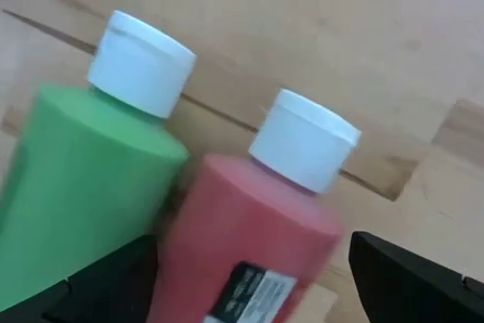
Suppose the white cap at <142, 64> gets carried past the red bottle at <250, 242> to its far side. Would it go left or right across the image? Right.
In a mirror-image copy of the picture, is the red bottle at <250, 242> farther left than the green bottle at <99, 158>? Yes.
